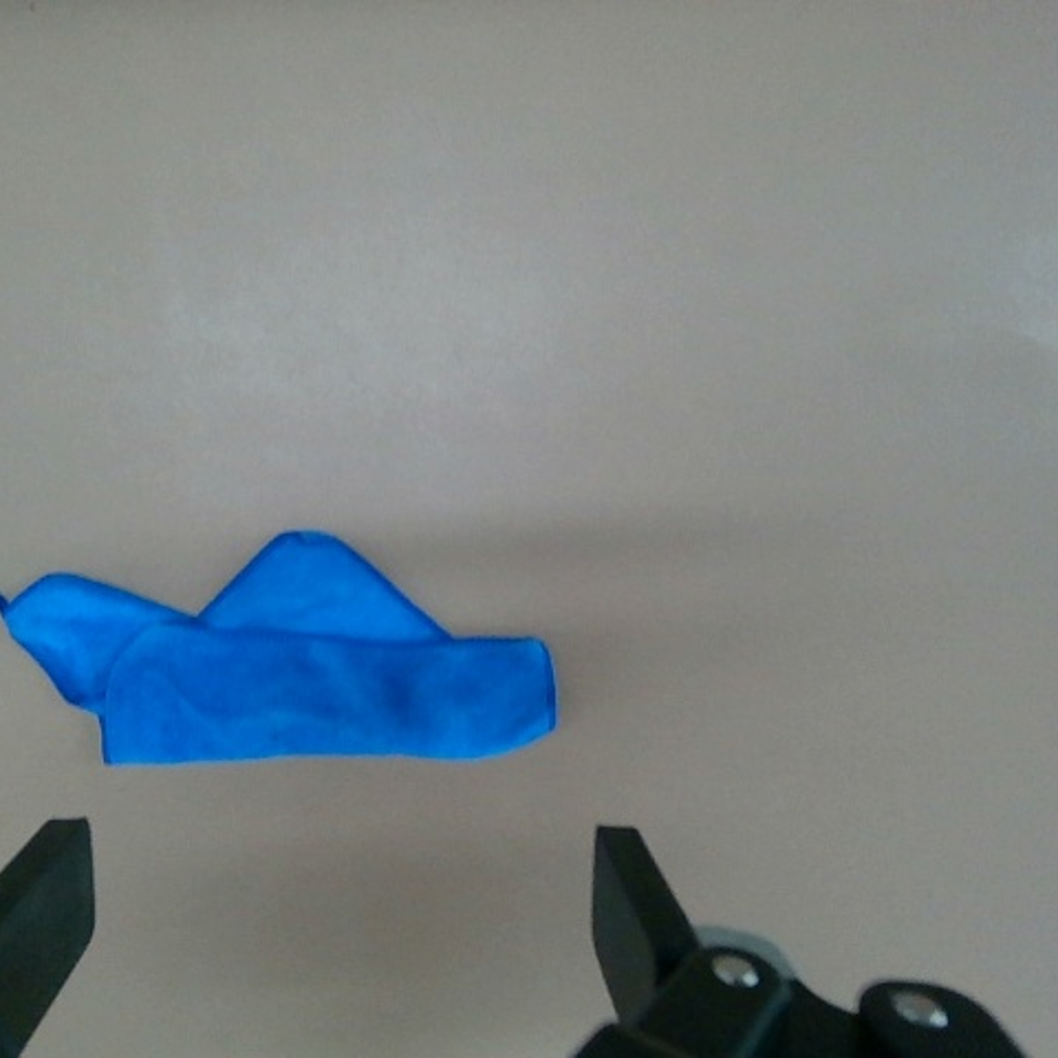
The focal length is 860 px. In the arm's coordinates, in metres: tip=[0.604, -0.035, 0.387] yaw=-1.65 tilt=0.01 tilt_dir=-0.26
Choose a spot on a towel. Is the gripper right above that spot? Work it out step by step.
Towel: pixel (325, 688)
Spot straight below the gripper: (383, 562)
Offset right in the picture ≈ -0.037 m
Offset up in the picture ≈ -0.078 m
Picture right, in the arm's axes = (cos(yaw), sin(yaw)) = (cos(-1.65), sin(-1.65)) = (-0.079, -0.997)
Picture up, in the arm's axes = (-sin(yaw), cos(yaw)) = (0.997, -0.079)
Move = offset right · picture right + offset up · picture up = -0.037 · (-0.079, -0.997) + (-0.078) · (0.997, -0.079) = (-0.075, 0.043) m
Target = tip + move = (0.604, -0.035) + (-0.075, 0.043) = (0.529, 0.008) m
Distance to move = √((-0.075)² + 0.043²) = 0.086 m
Lined up (within 0.02 m)? 0.086 ≥ 0.02, so no
